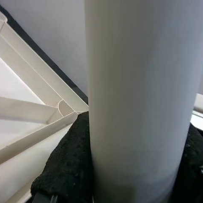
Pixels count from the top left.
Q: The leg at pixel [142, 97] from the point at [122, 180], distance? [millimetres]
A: About 28 millimetres
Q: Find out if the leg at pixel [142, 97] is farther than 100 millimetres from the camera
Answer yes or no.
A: No
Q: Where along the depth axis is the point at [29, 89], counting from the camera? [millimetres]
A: About 317 millimetres
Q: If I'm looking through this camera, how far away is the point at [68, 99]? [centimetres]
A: About 34.2 centimetres
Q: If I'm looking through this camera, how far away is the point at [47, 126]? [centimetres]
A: About 25.5 centimetres
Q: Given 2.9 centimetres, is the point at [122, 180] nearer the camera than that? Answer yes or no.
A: No
